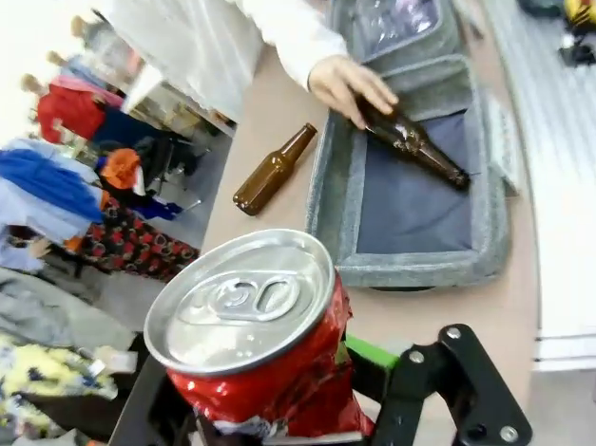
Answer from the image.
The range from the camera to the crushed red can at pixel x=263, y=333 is 9 centimeters.
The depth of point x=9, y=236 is 113 centimeters.
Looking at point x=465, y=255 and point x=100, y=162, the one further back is point x=100, y=162.
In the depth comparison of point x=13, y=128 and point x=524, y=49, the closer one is point x=524, y=49.
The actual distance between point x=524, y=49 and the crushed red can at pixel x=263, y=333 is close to 77 centimeters.
